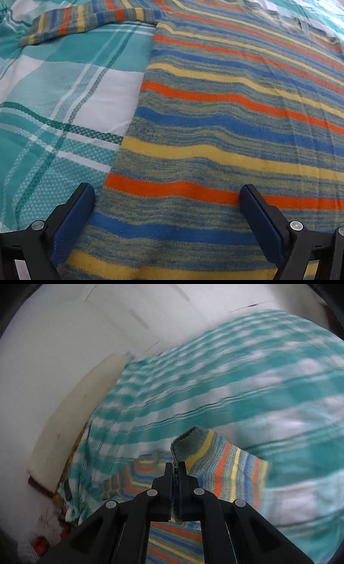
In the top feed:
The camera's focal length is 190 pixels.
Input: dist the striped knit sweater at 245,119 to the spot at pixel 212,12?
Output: That's roughly 20.9 cm.
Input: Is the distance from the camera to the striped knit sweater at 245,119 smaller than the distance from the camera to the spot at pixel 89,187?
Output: no
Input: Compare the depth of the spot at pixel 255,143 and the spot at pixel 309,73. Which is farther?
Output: The spot at pixel 309,73, it's more distant.
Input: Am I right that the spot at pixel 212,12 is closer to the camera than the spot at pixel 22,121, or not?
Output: no
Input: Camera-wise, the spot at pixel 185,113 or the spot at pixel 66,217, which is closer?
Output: That would be the spot at pixel 66,217.
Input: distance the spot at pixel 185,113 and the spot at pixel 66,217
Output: They're about 10.9 cm apart.
